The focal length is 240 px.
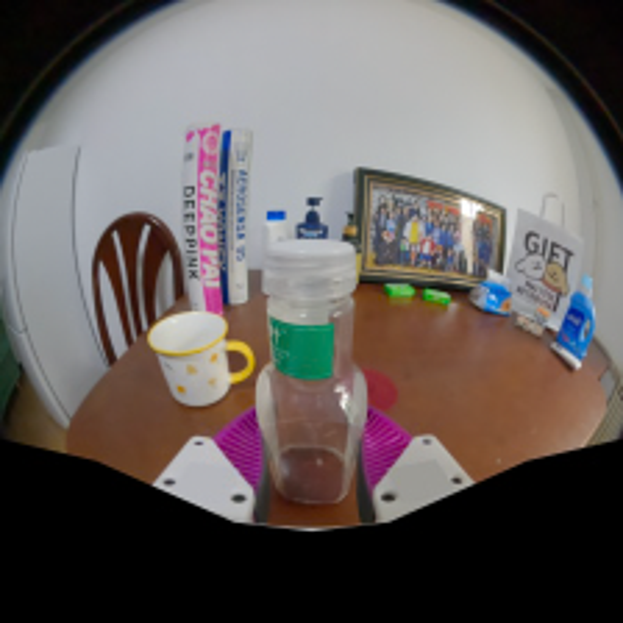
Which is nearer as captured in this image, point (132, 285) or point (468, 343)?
point (468, 343)

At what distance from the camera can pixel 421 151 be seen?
611mm

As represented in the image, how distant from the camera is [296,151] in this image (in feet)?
2.04

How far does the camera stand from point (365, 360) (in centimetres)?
37.8

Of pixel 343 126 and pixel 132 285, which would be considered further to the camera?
pixel 132 285

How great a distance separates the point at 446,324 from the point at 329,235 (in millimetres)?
438

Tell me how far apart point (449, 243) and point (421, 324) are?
14.68 inches

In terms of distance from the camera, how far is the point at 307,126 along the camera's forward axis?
0.58 metres

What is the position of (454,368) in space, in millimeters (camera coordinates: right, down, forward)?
(243, 100, 357)

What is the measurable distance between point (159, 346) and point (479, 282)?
0.92 meters

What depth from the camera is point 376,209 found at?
0.66m

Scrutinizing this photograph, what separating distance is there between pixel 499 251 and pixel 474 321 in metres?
0.40

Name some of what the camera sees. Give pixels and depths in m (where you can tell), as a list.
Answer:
- round wooden worktop (474, 376): 0.333 m
- yellow mug (196, 354): 0.226 m
- clear bottle (307, 376)

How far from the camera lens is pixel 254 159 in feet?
2.07

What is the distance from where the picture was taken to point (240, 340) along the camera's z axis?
15.96 inches

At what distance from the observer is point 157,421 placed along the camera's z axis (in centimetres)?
22.5

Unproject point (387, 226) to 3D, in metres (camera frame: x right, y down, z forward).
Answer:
(0.223, -0.249, 0.671)

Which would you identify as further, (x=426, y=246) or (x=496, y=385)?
(x=426, y=246)
